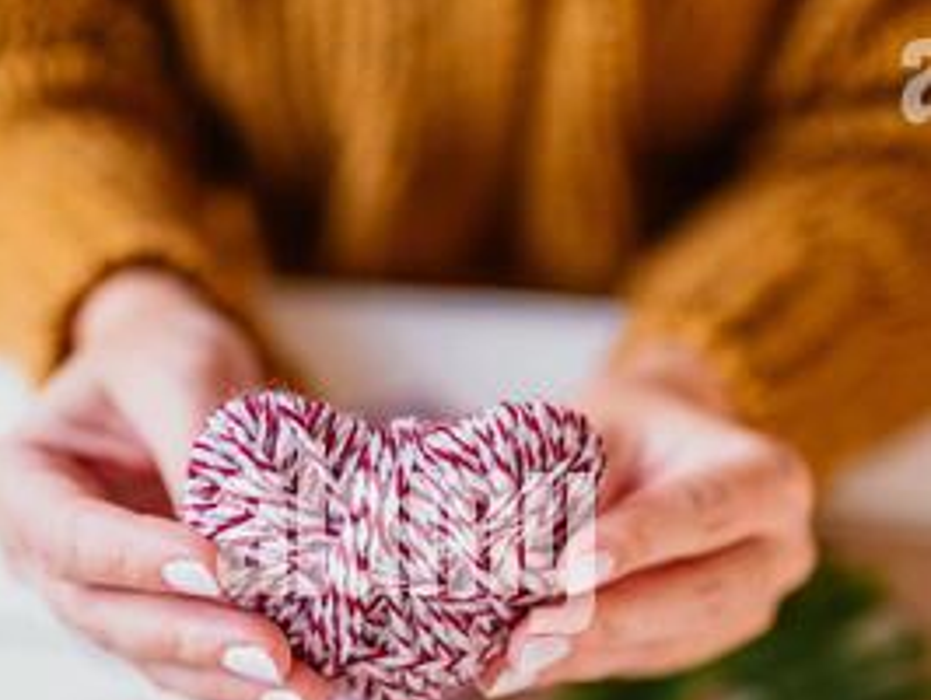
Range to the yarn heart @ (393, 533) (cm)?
40.2
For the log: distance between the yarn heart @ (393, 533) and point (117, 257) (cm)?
13.8
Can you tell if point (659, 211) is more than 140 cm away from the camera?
No
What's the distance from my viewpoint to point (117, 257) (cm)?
51.4
